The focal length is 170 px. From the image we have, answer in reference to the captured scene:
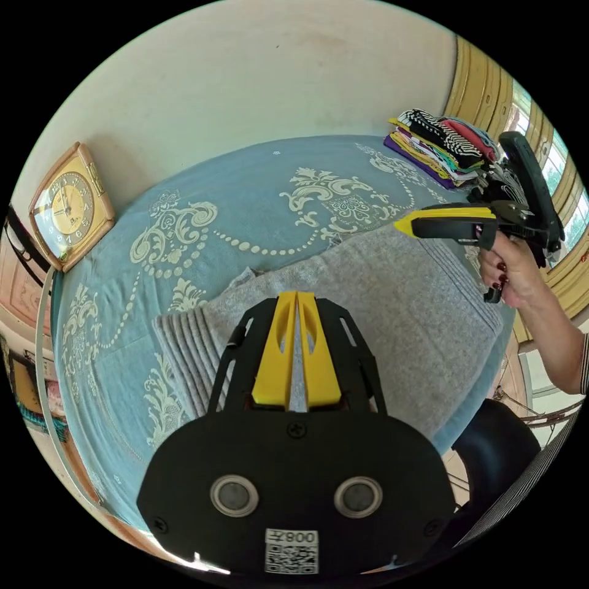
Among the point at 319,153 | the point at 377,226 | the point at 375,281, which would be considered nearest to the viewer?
the point at 375,281

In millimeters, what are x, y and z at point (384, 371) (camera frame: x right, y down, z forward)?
(118, 97, 200)

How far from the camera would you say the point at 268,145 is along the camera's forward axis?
0.481 metres

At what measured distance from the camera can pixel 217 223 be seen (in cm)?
32.7

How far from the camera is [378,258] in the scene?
269 mm

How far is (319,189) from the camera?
1.236 ft

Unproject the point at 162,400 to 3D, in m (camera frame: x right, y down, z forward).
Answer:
(-0.211, 0.161, 0.193)

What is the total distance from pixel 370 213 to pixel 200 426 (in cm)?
44.5

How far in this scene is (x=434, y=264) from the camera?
0.871 feet

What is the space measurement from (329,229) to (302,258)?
9.4 centimetres

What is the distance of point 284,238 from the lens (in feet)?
1.024

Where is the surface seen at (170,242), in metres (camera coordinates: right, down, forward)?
(-0.281, -0.126, 0.310)

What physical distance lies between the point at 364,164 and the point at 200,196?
53.1 cm

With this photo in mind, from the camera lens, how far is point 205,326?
22.0 centimetres

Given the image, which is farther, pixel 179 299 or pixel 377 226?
pixel 377 226

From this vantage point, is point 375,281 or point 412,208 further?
point 412,208

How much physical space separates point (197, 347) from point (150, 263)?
24.6 cm

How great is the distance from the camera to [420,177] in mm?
465

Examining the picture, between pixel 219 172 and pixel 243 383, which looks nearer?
pixel 243 383

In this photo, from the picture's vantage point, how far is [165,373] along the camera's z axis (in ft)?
0.692

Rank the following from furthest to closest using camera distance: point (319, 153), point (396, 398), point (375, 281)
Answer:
point (319, 153), point (375, 281), point (396, 398)

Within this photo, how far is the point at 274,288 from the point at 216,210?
0.259m
